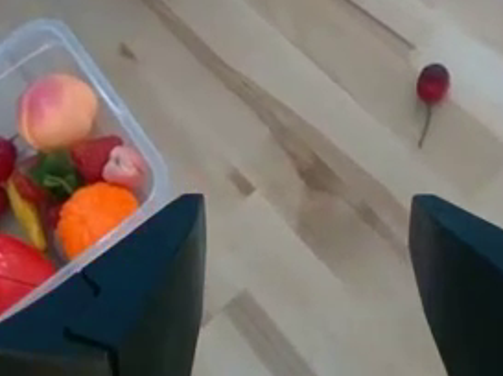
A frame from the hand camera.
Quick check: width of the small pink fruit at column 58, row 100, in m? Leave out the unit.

0.049

